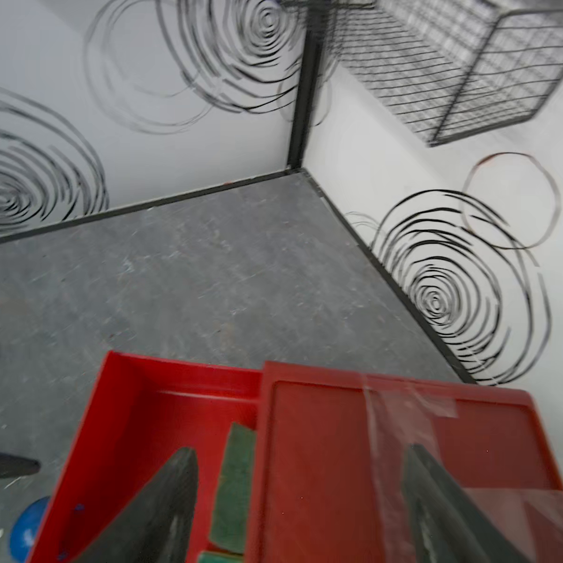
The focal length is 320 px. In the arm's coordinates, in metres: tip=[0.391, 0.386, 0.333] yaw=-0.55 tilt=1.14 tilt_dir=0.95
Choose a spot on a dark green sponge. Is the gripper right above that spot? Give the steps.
Dark green sponge: pixel (238, 482)
Where the gripper would land: (271, 498)
Offset right in the picture ≈ -0.018 m
Offset up in the picture ≈ 0.012 m
Picture right, in the arm's axes = (cos(yaw), sin(yaw)) = (cos(-0.55), sin(-0.55)) = (0.853, -0.523)
Picture up, in the arm's axes = (-sin(yaw), cos(yaw)) = (0.523, 0.853)
Move = offset right × picture right + offset up × picture up = -0.018 × (0.853, -0.523) + 0.012 × (0.523, 0.853) = (-0.009, 0.020) m
New position = tip + move = (0.391, 0.386) + (-0.009, 0.020) = (0.382, 0.406) m
Length of the move = √((-0.009)² + 0.020²) = 0.022 m
Lined up (within 0.02 m)? 0.022 ≥ 0.02, so no
